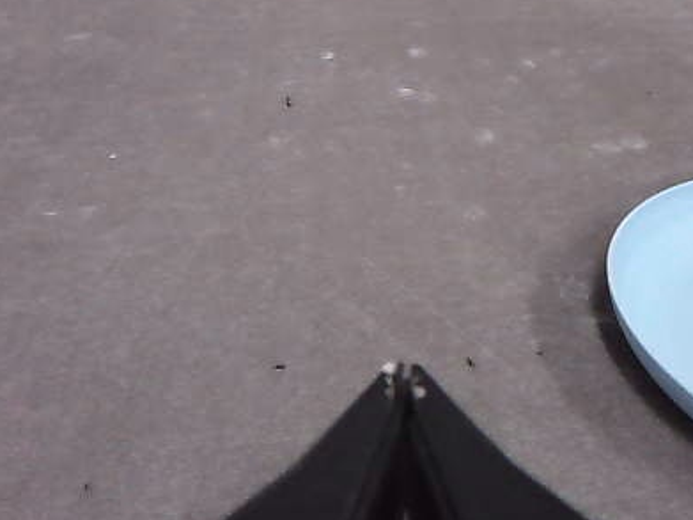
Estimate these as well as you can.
Comparing point 218,103 and point 507,327, the smaller distance from the camera belongs to point 507,327.
The depth of point 25,119 is 494mm.
The distance between the lens and point 482,464 is 96mm.
The distance from point 482,464 to point 218,103 is 440mm.
The distance from the camera to point 57,283 is 356mm.
